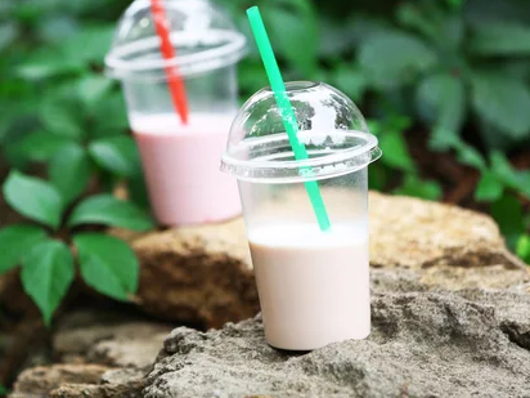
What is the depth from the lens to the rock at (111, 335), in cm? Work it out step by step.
Opposite edges: (52, 335), (162, 344)
Real span parallel to the image plane ~ 27.6 cm
Span in the image = sqrt((162 - 52)**2 + (344 - 335)**2) = 110 px
Focal length ~ 900 px
Distance from the camera = focal length * real span / span in the image = 900 * 27.6 / 110 = 225.8 cm
